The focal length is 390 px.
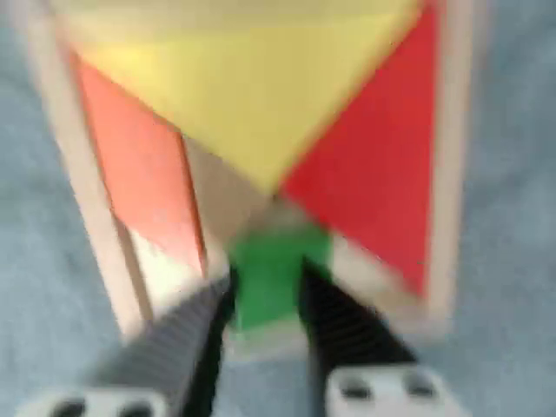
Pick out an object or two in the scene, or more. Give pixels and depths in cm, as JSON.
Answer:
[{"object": "square wooden tray", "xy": [447, 174], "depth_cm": 11.5}]

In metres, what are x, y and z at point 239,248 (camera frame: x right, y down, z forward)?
(-0.012, 0.012, 0.125)

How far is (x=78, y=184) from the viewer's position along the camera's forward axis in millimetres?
120

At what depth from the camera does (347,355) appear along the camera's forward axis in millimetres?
86

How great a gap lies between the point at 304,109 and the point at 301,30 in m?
0.019

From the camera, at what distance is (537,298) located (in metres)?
0.149

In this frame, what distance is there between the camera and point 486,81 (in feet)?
0.370

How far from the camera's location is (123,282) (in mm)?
138

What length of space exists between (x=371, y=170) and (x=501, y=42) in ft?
0.162

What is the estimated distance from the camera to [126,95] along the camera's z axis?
4.17 inches

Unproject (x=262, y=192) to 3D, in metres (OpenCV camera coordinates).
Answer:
(-0.004, -0.005, 0.119)

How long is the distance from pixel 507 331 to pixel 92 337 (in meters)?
0.162

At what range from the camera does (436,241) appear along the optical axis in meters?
0.126

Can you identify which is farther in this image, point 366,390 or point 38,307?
point 38,307

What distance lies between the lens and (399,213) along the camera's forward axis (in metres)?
0.120

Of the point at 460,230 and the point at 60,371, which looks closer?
the point at 460,230

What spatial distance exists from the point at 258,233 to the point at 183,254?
0.026 meters

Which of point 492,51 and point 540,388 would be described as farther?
point 540,388
